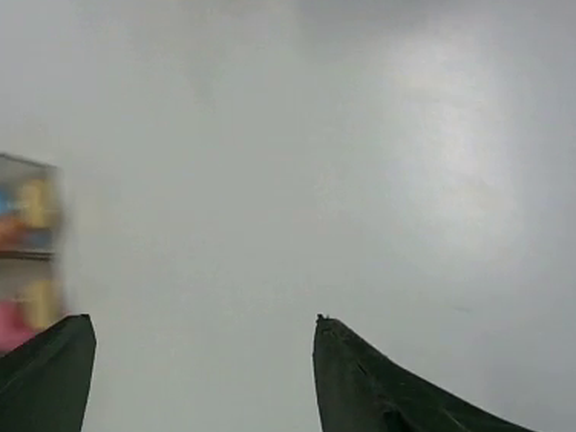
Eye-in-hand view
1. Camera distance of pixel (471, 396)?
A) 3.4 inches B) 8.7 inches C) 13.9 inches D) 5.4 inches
C
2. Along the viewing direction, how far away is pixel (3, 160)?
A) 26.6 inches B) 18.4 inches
B
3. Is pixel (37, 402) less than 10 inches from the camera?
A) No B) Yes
B
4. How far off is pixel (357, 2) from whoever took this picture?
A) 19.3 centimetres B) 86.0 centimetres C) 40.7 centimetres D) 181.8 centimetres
C
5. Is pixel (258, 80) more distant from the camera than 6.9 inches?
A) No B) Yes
B
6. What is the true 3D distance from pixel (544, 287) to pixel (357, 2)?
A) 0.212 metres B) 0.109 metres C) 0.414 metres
A
